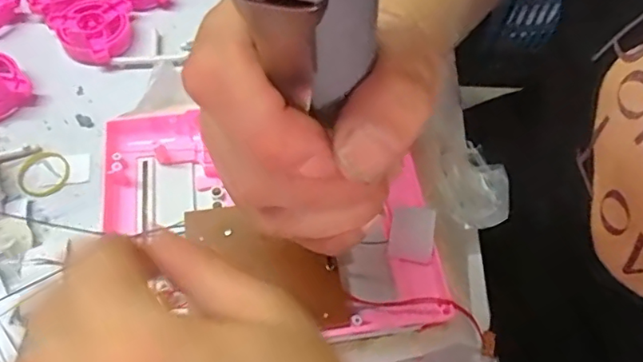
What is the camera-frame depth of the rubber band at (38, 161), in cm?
33.5
